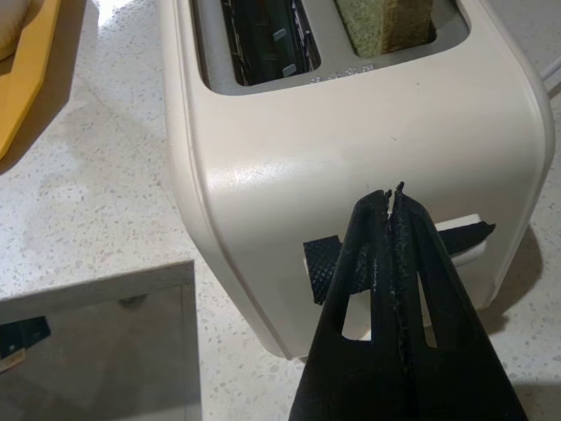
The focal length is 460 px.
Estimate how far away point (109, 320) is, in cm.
127.1
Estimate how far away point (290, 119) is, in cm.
14.2
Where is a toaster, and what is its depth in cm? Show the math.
Position in the image: (309, 124)
Opposite edges: (173, 170), (552, 149)
Apparent span = √((552 − 173)² + (170 − 149)²) = 380 px
Actual span ≈ 12.0 cm
Depth = focal length × actual span ÷ apparent span = 460 × 12.0 ÷ 380 = 14.5 cm
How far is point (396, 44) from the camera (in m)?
0.159
